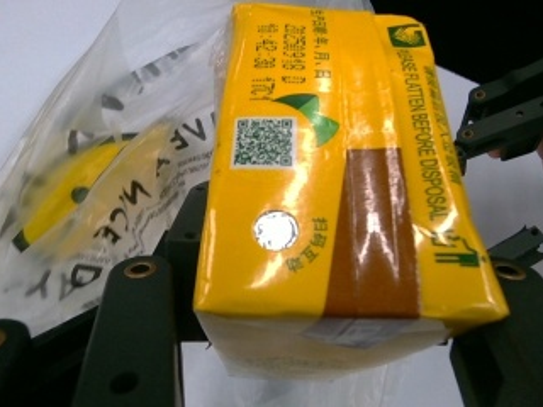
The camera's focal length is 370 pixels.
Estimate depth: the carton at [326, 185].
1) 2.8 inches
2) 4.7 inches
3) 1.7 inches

1)

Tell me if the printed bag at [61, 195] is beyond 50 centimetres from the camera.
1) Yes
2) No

2)

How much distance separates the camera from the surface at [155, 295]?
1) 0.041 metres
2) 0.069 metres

2)

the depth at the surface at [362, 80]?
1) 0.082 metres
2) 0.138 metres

1)

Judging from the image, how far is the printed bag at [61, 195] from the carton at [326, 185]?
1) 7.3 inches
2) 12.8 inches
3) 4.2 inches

1)

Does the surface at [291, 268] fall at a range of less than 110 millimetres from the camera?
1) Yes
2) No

1)

